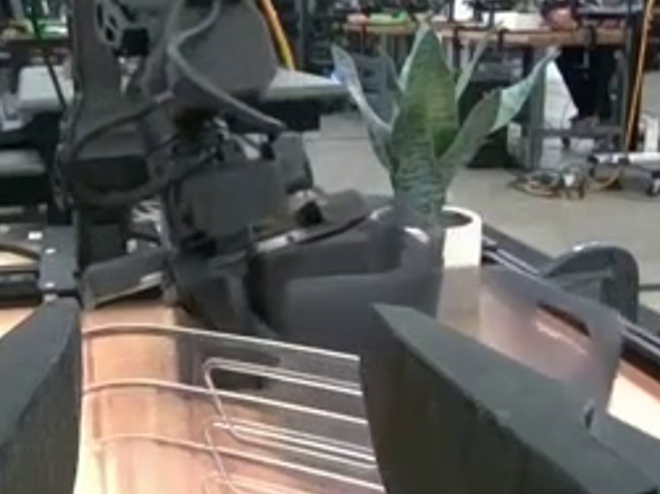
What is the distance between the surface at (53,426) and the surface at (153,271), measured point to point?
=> Roughly 45.6 cm.
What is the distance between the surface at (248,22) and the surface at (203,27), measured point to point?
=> Roughly 3.3 cm.
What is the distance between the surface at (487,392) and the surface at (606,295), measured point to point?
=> Roughly 78.9 cm.
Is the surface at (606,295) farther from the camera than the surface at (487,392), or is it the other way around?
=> The surface at (606,295).
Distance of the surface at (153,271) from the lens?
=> Maybe 53.1 cm.
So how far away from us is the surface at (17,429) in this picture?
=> Its depth is about 6.9 cm.
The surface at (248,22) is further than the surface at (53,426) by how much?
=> My estimate is 39.8 cm.
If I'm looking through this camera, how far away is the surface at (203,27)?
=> The depth is 45.8 cm.
